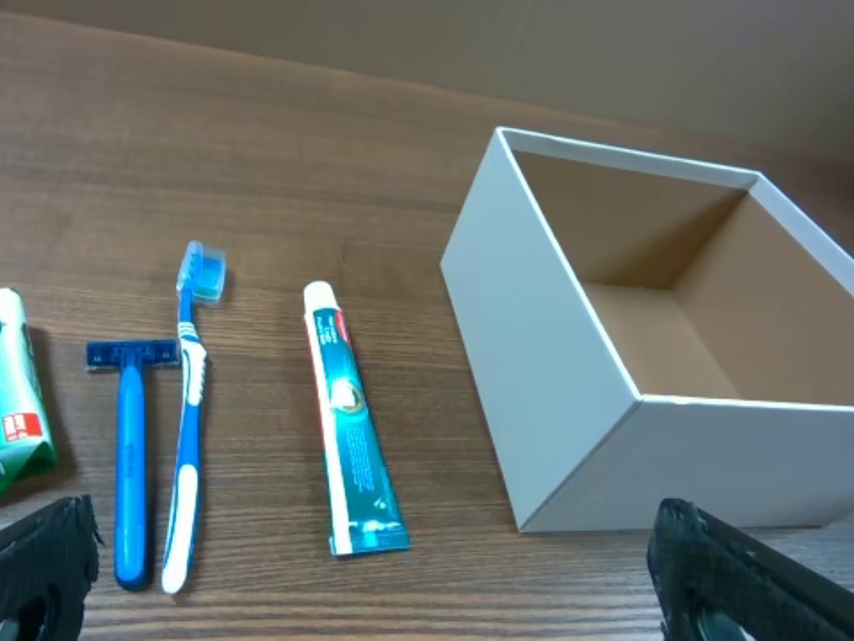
gripper approach offset of the blue razor at (x=132, y=355): 165mm
fingertips to the toothbrush at (x=203, y=264) along approach axis: 233mm
left or right from the jaws to the toothbrush at (x=203, y=264): left
the blue razor at (x=132, y=355) horizontal side vs hand: left
